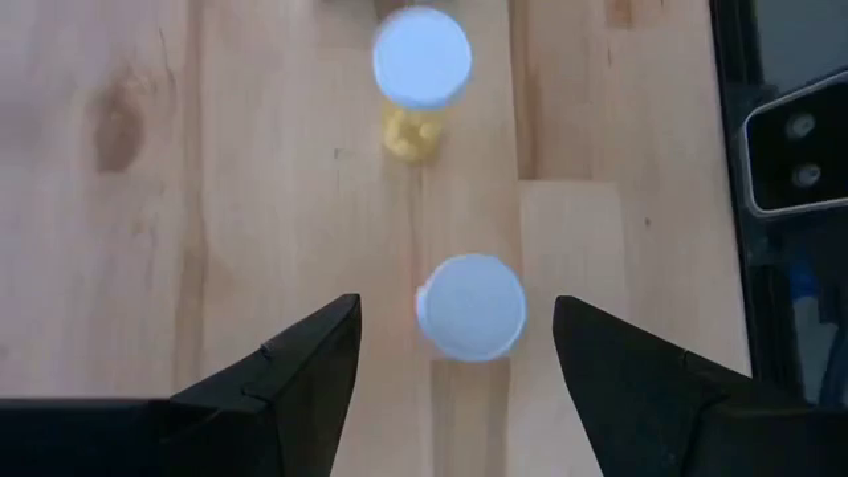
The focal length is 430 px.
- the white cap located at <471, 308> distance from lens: 105 mm
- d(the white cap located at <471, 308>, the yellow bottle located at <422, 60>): 66 mm
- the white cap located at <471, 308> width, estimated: 27 mm
